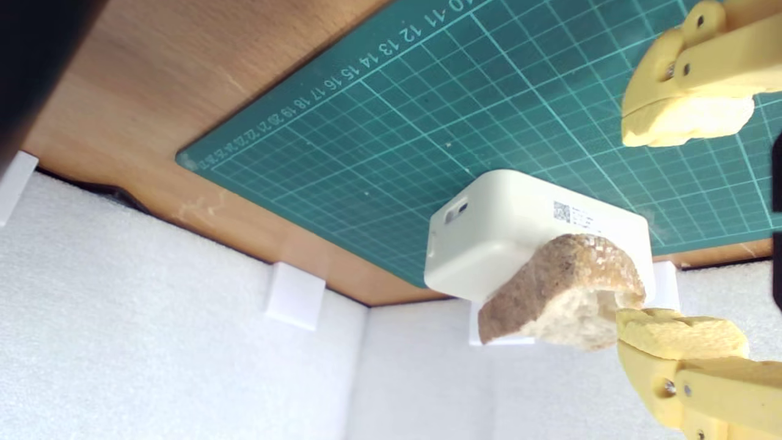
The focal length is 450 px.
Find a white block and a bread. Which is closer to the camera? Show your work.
White block: pixel (297, 288), depth ≈ 58.0 cm
Bread: pixel (530, 309), depth ≈ 28.4 cm
Comparison: 28.4 < 58.0
Closer to the camera: bread
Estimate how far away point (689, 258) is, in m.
0.387
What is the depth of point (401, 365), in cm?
59.1
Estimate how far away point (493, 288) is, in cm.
34.9
